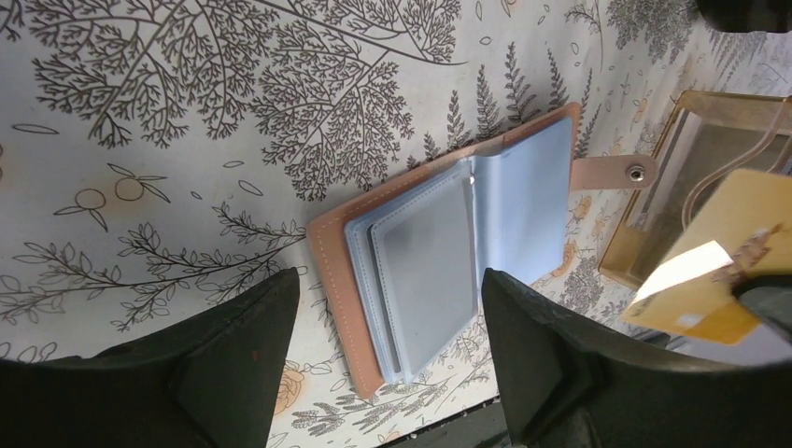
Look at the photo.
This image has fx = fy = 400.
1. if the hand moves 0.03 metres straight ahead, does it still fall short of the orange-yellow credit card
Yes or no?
no
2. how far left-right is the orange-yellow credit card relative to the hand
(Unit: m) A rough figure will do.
0.13 metres to the right
